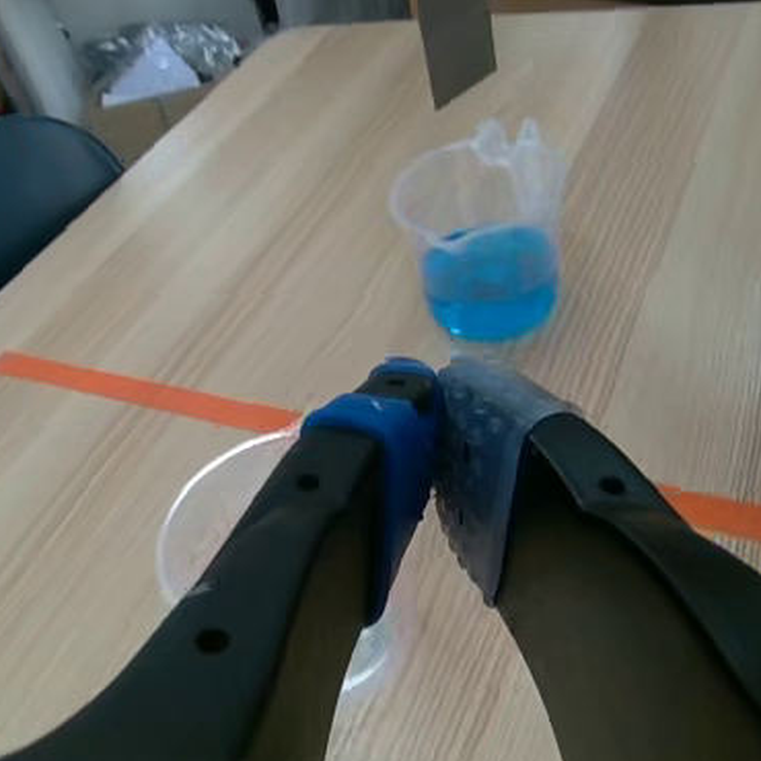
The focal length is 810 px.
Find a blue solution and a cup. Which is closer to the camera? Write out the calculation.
Blue solution: pixel (490, 288), depth ≈ 42.5 cm
Cup: pixel (478, 202), depth ≈ 48.0 cm
Depths: 42.5 < 48.0
Closer to the camera: blue solution
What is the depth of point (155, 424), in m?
0.49
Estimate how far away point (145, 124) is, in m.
2.31
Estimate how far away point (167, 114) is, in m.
2.29
